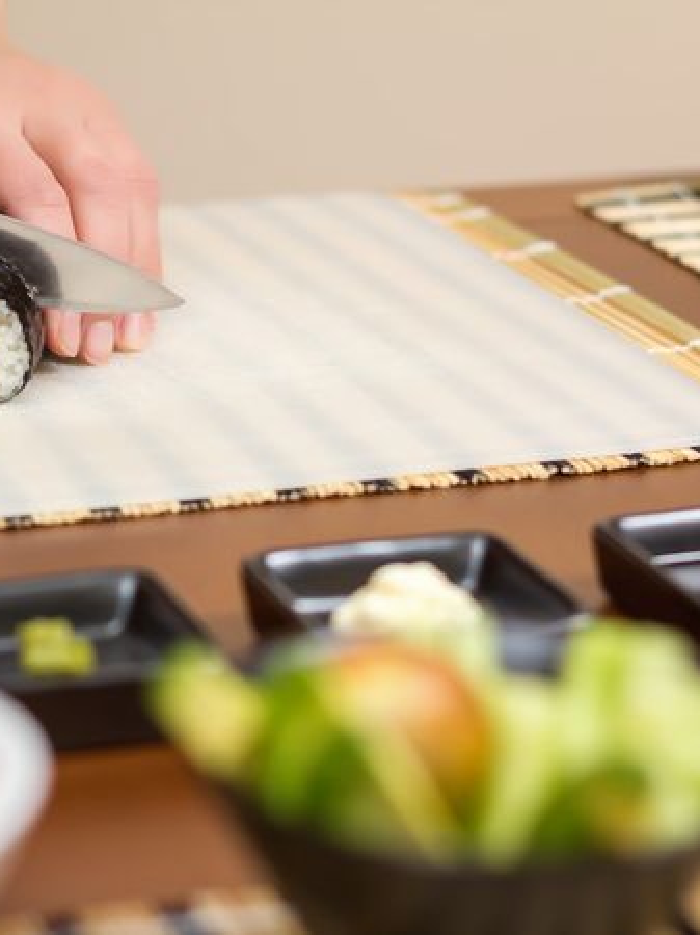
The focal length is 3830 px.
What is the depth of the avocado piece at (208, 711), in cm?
81.5
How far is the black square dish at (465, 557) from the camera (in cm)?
97.7
